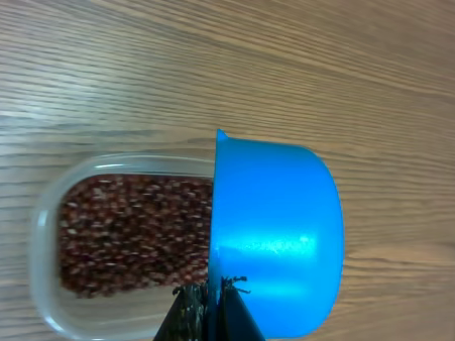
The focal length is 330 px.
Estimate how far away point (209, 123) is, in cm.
29.8
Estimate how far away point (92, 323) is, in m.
0.203
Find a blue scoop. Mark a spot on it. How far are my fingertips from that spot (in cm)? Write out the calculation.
Where the fingertips would meet: at (216, 300), depth ~ 9.5 cm
Blue scoop: at (276, 218), depth ~ 10.0 cm
Ahead = object depth - fingertip depth = 10.0 - 9.5 = 0.5 cm
Right of the fingertips ~ 1.8 cm
Down from the fingertips ~ -2.3 cm
Straight-line distance = sqrt(ahead**2 + right**2 + down**2) = sqrt(0.5**2 + 1.8**2 + (-2.3)**2) = 3.0 cm
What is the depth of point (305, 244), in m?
0.100
